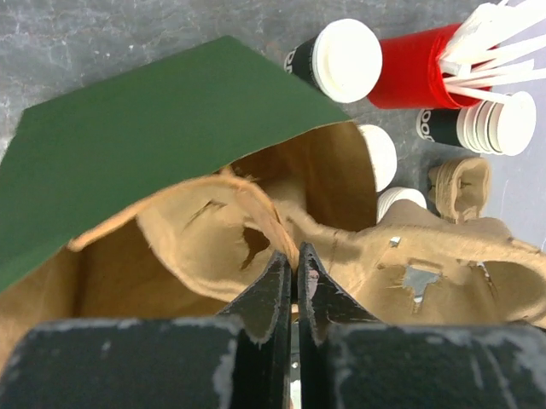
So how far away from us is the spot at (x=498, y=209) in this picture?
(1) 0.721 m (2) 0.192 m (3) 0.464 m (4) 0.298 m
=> 1
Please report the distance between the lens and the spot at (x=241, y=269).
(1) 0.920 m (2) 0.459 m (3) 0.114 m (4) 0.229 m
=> 4
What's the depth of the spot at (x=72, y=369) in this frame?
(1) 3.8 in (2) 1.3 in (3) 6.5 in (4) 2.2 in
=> 2
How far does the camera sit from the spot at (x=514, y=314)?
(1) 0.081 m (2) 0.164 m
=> 2
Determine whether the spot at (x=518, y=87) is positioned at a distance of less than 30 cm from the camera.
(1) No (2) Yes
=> 1
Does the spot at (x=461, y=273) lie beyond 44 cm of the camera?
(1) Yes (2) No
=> 2
